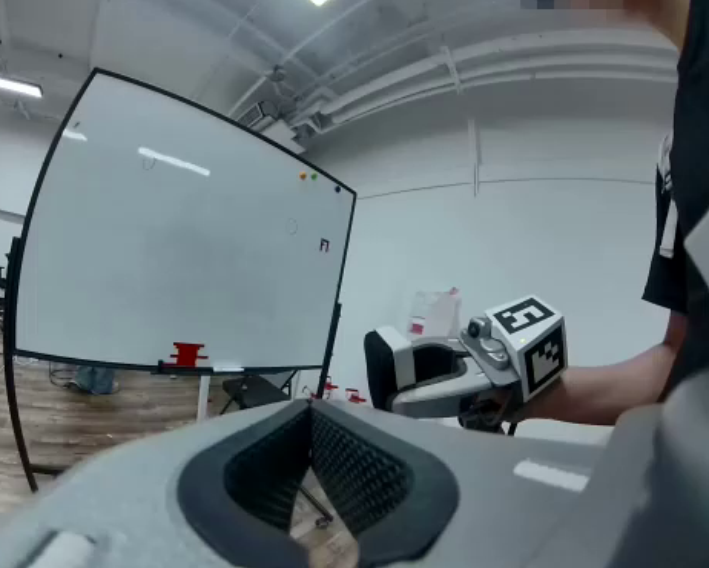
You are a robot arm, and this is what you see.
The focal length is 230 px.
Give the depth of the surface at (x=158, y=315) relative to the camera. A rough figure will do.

54 cm

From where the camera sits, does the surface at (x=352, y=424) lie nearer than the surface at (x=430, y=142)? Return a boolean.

true

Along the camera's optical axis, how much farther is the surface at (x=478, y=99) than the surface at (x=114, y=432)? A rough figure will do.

76 cm

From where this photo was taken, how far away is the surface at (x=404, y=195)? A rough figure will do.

187 cm

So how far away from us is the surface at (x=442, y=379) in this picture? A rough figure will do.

22 cm

